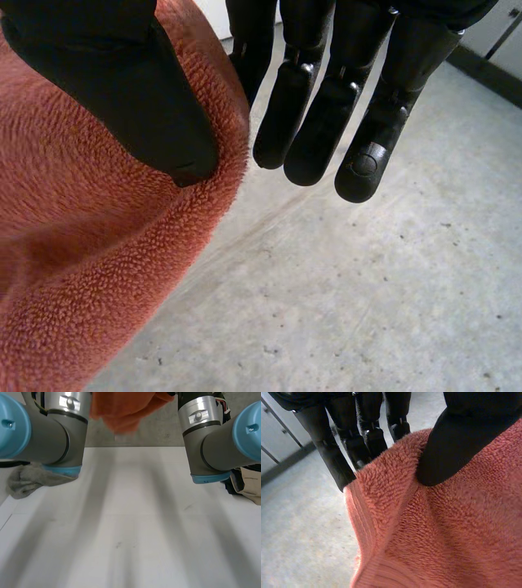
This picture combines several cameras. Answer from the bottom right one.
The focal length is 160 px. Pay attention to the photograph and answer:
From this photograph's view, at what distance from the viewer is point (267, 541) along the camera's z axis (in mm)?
807

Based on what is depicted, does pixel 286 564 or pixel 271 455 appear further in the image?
pixel 271 455

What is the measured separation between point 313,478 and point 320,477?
0.06 m

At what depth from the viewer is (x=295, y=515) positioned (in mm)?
867

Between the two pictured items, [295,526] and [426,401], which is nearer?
[295,526]

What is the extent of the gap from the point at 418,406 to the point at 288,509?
1188mm

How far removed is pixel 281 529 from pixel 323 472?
16.19 inches

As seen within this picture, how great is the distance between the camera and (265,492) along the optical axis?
1.10m

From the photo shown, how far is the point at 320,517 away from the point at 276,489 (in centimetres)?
53.4

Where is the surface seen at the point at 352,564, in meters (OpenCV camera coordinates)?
(-0.150, 0.279, 0.607)

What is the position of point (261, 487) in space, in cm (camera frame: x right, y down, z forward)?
(-94.3, -2.6, 114.8)

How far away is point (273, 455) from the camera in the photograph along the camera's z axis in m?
1.11

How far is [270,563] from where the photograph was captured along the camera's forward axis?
0.72 m

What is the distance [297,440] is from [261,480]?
0.38 metres

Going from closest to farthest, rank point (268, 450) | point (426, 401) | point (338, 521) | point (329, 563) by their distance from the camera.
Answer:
point (329, 563), point (338, 521), point (268, 450), point (426, 401)

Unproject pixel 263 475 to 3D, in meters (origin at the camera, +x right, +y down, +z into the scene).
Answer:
(-0.921, -0.111, 1.135)

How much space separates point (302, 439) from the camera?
1.18 meters

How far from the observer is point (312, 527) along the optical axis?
0.78 meters

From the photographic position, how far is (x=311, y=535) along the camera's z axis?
2.459ft

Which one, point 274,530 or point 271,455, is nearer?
point 274,530

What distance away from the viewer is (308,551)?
698mm

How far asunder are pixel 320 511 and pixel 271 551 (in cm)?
28.6

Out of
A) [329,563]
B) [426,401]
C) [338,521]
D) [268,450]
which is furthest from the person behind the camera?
[426,401]
